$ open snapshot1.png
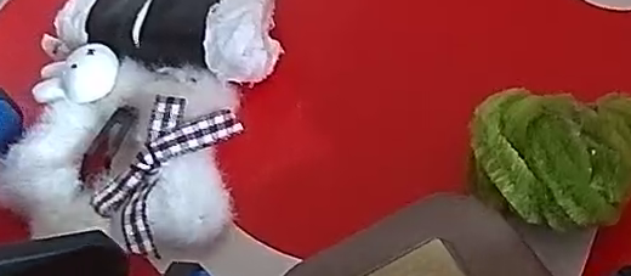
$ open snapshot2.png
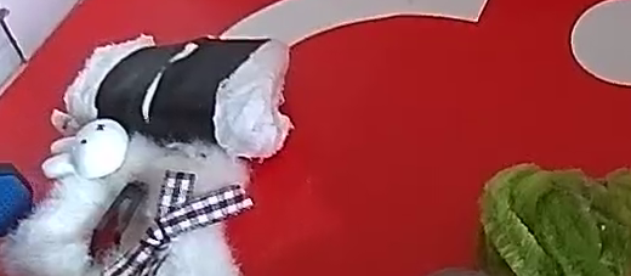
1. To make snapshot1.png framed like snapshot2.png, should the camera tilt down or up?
up
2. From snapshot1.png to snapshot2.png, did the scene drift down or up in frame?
down
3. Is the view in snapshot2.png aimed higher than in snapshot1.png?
yes
